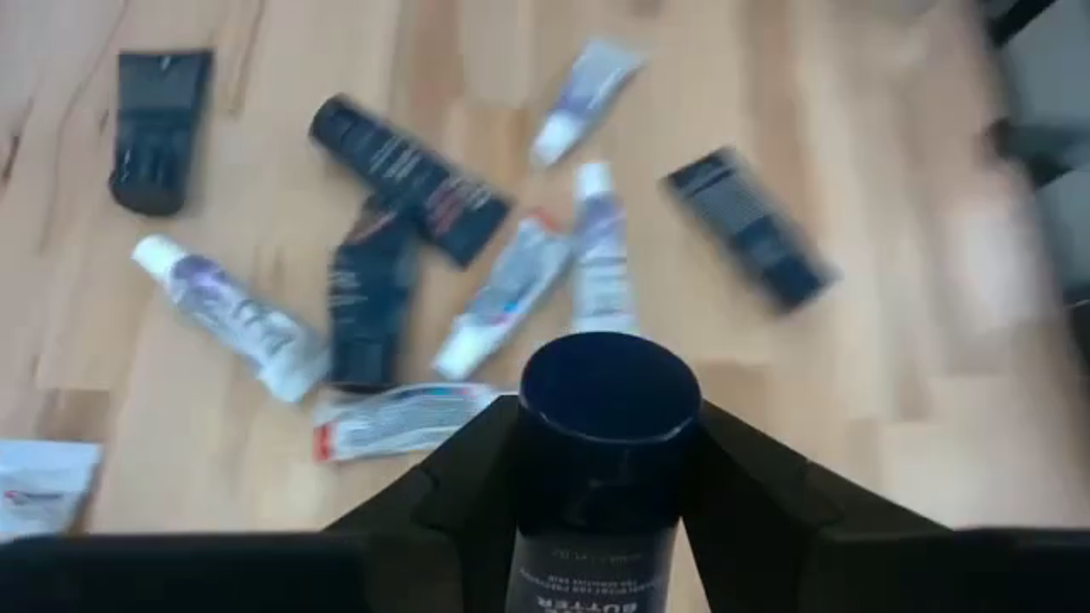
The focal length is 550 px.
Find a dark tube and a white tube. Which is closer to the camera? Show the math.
Dark tube: at (610, 390), depth: about 8.9 cm
White tube: at (535, 256), depth: about 27.9 cm
Comparison: 8.9 < 27.9
Closer: dark tube
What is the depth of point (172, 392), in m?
0.250
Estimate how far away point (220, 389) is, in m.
0.253
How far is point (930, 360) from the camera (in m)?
0.312
